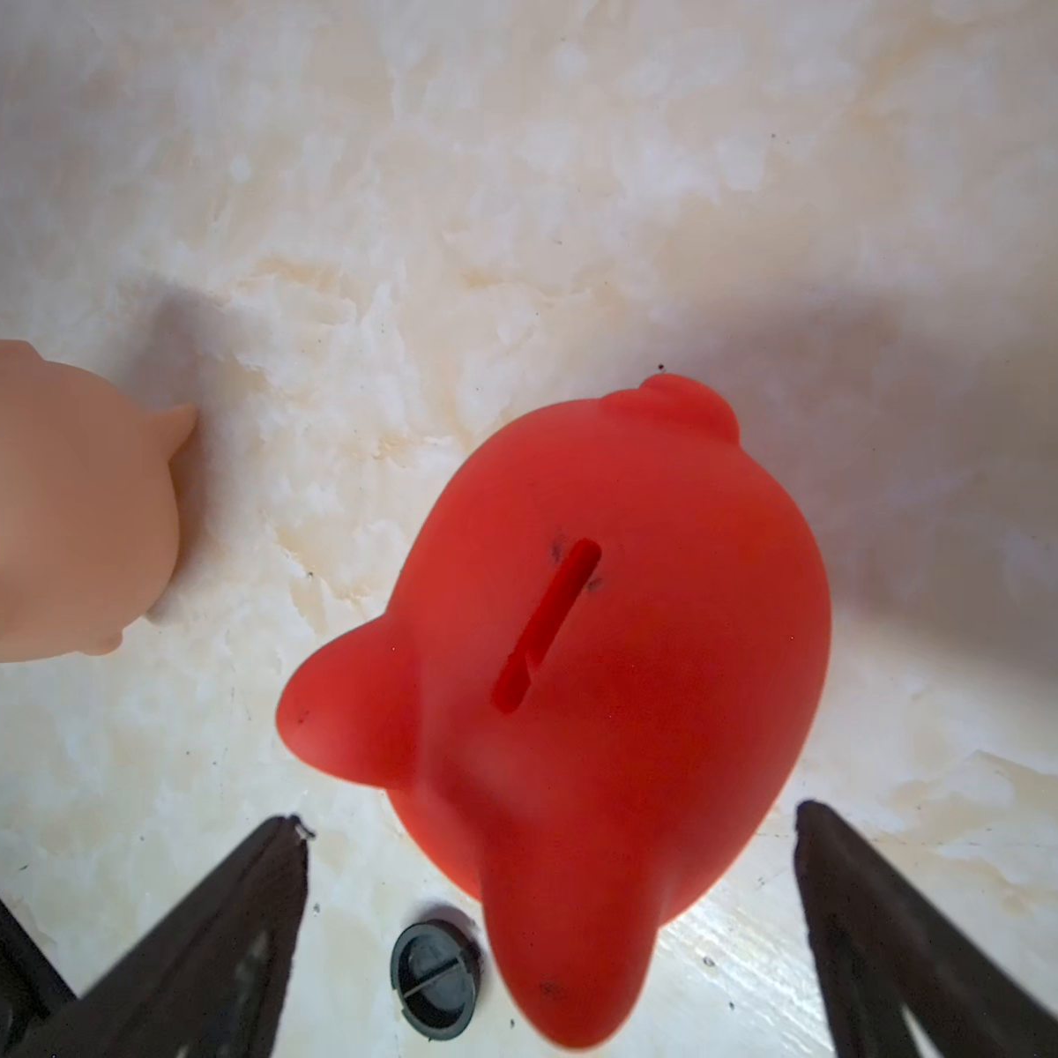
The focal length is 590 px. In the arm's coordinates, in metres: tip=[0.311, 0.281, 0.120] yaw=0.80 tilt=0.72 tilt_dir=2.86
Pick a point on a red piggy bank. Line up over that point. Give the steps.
Red piggy bank: pixel (600, 659)
Spot straight below the gripper: (675, 728)
Error right in the picture: about 0.007 m (as if seen from straight overhead; perspective puts the point's pixel left of the landing spot)
Error up in the picture: about 0.027 m
Picture right, in the arm's axes = (cos(yaw), sin(yaw)) = (cos(0.80), sin(0.80)) = (0.697, 0.717)
Picture up, in the arm's axes = (-sin(yaw), cos(yaw)) = (-0.717, 0.697)
Move = error right * picture right + error up * picture up = 0.007 * (0.697, 0.717) + 0.027 * (-0.717, 0.697) = (-0.014, 0.024) m
Goal = tip + move = (0.311, 0.281) + (-0.014, 0.024) = (0.297, 0.305) m
Length of the move = sqrt((-0.014)^2 + 0.024^2) = 0.028 m
Lined up already (within 0.02 m)? 0.028 >= 0.02, so no
